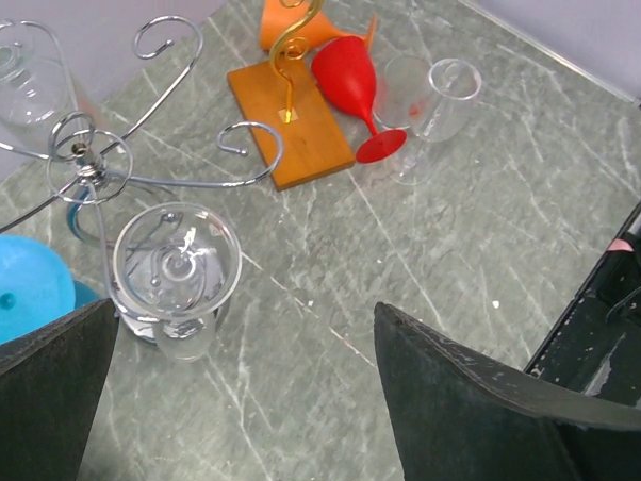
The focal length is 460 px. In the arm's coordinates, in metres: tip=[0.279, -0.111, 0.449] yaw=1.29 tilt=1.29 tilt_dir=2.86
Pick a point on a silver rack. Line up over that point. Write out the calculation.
Silver rack: pixel (89, 160)
Where the gripper would land: (257, 414)
Error right in the image ≈ -0.103 m
Error up in the image ≈ 0.127 m
Image right, in the arm's axes = (cos(yaw), sin(yaw)) = (cos(1.29), sin(1.29)) = (0.277, 0.961)
Image up, in the arm's axes = (-sin(yaw), cos(yaw)) = (-0.961, 0.277)
Move = error right × image right + error up × image up = -0.103 × (0.277, 0.961) + 0.127 × (-0.961, 0.277) = (-0.151, -0.064) m
Goal = tip + move = (0.279, -0.111) + (-0.151, -0.064) = (0.128, -0.175) m
Distance to move = √((-0.151)² + (-0.064)²) = 0.164 m
Lined up before the move (within 0.02 m)? 0.164 ≥ 0.02, so no
